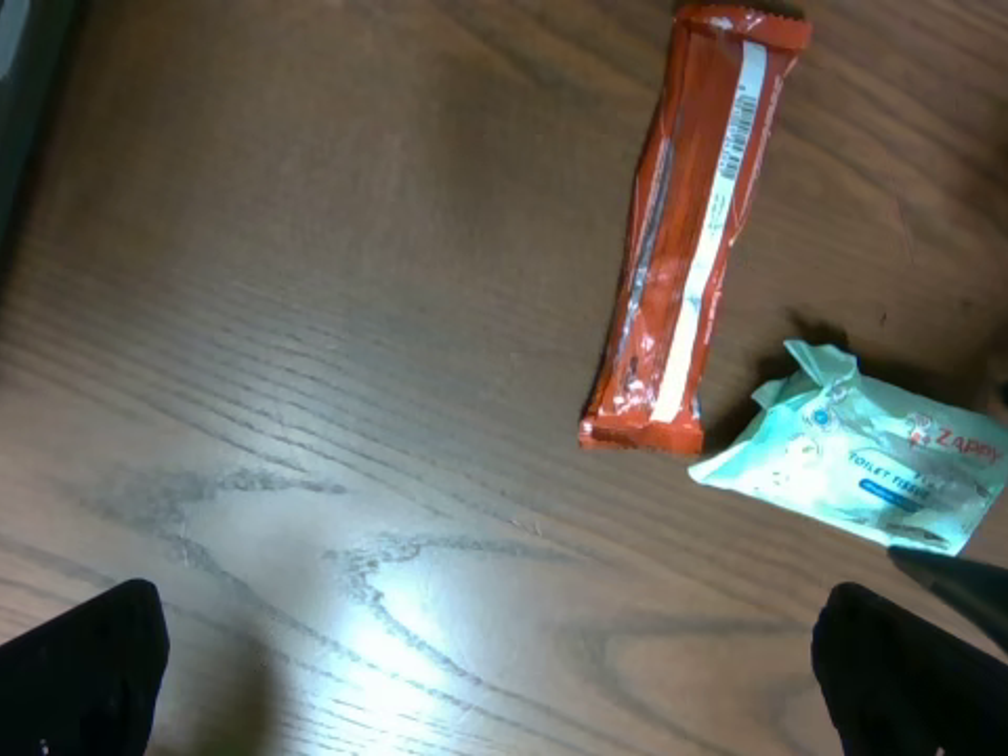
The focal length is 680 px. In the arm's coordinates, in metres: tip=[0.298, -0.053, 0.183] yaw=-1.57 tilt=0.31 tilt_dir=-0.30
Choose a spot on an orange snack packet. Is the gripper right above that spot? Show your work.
Orange snack packet: at (738, 45)
Going straight down, the gripper lands at: (441, 386)
Error right in the picture: about 0.109 m
Error up in the picture: about 0.133 m
Picture right, in the arm's axes = (cos(yaw), sin(yaw)) = (cos(-1.57), sin(-1.57)) = (0.001, -1.000)
Picture up, in the arm's axes = (-sin(yaw), cos(yaw)) = (1.000, 0.001)
Move = error right * picture right + error up * picture up = 0.109 * (0.001, -1.000) + 0.133 * (1.000, 0.001) = (0.133, -0.109) m
Goal = tip + move = (0.298, -0.053) + (0.133, -0.109) = (0.431, -0.162) m
Length of the move = sqrt(0.133^2 + (-0.109)^2) = 0.172 m
Lined up (within 0.02 m)? 0.172 >= 0.02, so no
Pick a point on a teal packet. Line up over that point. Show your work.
Teal packet: at (864, 454)
Going straight down, the gripper lands at: (441, 386)
Error right in the picture: about 0.173 m
Error up in the picture: about -0.024 m
Picture right, in the arm's axes = (cos(yaw), sin(yaw)) = (cos(-1.57), sin(-1.57)) = (0.001, -1.000)
Picture up, in the arm's axes = (-sin(yaw), cos(yaw)) = (1.000, 0.001)
Move = error right * picture right + error up * picture up = 0.173 * (0.001, -1.000) + (-0.024) * (1.000, 0.001) = (-0.024, -0.173) m
Goal = tip + move = (0.298, -0.053) + (-0.024, -0.173) = (0.274, -0.226) m
Length of the move = sqrt((-0.024)^2 + (-0.173)^2) = 0.175 m
Lined up before the move (within 0.02 m)? 0.175 >= 0.02, so no
